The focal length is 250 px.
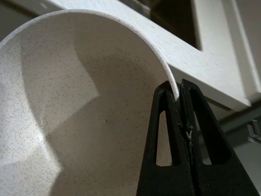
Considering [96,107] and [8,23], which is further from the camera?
[8,23]

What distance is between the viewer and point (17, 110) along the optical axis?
17.4 centimetres

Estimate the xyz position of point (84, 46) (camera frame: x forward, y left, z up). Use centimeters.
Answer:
(16.4, 2.9, 3.3)

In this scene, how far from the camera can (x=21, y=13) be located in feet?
1.544

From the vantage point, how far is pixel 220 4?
0.877 metres

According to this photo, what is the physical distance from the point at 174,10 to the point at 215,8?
0.141 meters

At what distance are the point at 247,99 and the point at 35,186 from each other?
60.5 cm

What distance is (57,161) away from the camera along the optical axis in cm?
17.7

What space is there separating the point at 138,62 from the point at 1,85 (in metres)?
0.085

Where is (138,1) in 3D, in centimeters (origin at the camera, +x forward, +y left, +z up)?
(99.7, -3.1, 38.2)

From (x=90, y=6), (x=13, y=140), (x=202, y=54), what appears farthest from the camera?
(x=202, y=54)

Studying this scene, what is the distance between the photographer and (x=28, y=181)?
16.0 centimetres

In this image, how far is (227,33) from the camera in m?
0.787

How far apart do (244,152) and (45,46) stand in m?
0.692

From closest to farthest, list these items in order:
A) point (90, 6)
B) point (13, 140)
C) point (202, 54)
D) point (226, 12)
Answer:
point (13, 140) < point (90, 6) < point (202, 54) < point (226, 12)

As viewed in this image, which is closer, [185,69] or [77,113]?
[77,113]

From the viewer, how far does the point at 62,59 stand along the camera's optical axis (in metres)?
0.171

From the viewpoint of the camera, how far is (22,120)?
0.176 meters

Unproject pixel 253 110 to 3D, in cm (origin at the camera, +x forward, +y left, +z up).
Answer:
(66.0, -34.3, -3.4)

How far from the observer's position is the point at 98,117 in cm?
18.5

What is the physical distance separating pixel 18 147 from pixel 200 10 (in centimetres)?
71.1

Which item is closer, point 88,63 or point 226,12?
point 88,63

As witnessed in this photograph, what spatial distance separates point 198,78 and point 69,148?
0.430m
